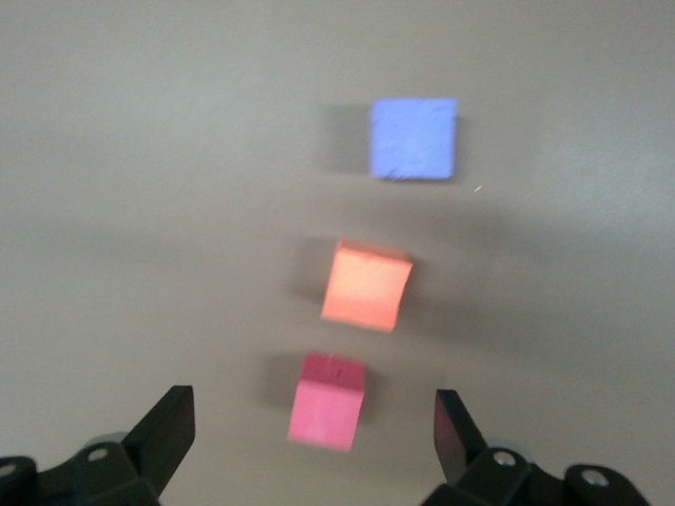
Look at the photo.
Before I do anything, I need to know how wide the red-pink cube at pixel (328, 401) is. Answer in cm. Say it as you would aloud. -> six centimetres
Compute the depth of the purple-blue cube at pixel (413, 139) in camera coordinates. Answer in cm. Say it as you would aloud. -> thirty-two centimetres
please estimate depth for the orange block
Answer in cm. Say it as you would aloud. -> thirty-five centimetres
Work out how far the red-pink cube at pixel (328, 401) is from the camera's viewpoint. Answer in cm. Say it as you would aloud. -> thirty-seven centimetres
